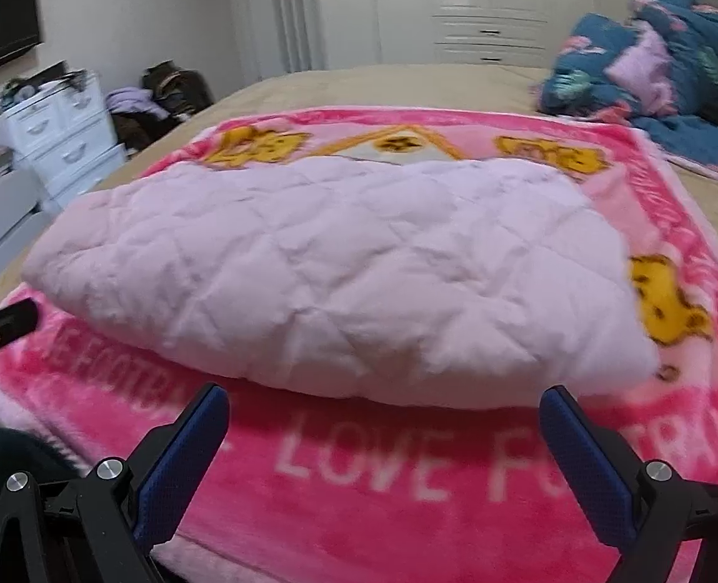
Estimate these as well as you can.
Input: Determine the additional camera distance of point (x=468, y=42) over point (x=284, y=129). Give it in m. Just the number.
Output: 1.382
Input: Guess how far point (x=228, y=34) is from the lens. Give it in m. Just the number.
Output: 2.789
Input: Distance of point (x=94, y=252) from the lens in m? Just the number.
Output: 0.308
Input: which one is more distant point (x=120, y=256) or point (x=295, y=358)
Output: point (x=120, y=256)
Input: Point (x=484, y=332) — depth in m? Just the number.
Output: 0.212
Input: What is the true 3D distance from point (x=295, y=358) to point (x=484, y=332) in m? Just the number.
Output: 0.119
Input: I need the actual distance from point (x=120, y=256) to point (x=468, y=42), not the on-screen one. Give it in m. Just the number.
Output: 2.744
